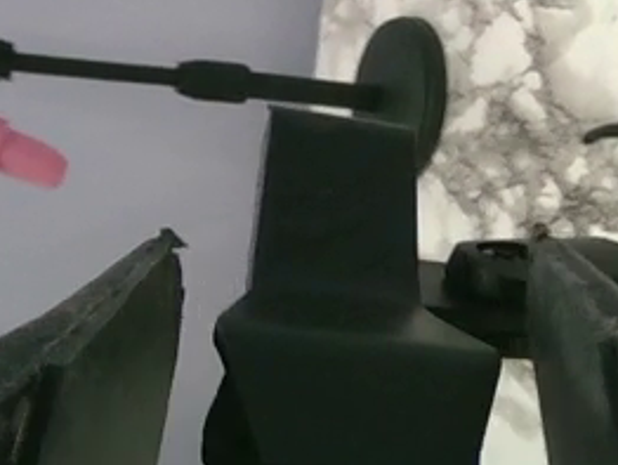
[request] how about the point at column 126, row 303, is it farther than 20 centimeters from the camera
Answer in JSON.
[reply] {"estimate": false}
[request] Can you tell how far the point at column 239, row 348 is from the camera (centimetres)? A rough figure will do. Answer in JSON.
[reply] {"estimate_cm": 12}
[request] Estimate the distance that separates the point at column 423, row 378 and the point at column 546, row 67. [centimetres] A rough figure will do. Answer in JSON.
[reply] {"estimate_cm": 37}
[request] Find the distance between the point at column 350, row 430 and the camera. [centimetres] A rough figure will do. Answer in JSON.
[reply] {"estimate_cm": 12}
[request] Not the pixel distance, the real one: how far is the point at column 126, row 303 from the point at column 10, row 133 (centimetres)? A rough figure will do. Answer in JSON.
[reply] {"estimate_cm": 41}
